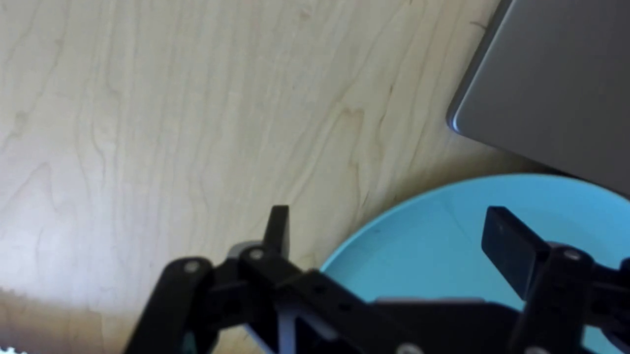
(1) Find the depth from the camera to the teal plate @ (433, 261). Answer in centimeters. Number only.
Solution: 22.9
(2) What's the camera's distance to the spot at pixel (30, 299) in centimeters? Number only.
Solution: 23.1
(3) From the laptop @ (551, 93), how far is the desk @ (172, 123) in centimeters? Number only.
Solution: 19.7
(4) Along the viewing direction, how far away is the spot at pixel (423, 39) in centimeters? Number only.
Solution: 18.1
